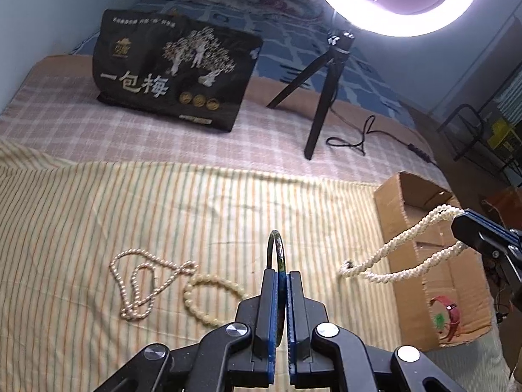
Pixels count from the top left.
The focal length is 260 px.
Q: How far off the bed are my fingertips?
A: ~12.9 cm
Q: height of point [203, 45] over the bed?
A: ~11.3 cm
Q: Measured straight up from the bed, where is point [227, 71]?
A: ~8.7 cm
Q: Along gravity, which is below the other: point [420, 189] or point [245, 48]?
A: point [420, 189]
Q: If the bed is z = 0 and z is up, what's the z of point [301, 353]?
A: ~17.3 cm
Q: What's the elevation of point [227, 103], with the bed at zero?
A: ~4.7 cm
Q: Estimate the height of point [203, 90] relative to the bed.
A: ~5.6 cm
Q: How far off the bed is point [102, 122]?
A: ~0.0 cm
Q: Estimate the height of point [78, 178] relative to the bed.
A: ~0.0 cm
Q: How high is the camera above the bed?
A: ~24.8 cm
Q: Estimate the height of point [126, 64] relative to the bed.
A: ~7.0 cm
